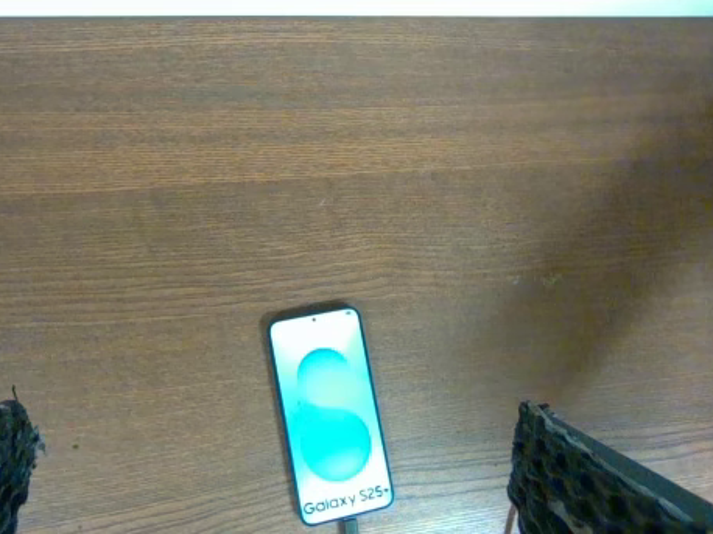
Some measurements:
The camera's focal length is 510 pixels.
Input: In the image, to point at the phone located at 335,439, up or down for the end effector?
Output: Down.
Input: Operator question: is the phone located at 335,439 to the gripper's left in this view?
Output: No.
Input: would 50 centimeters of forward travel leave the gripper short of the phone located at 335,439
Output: No.
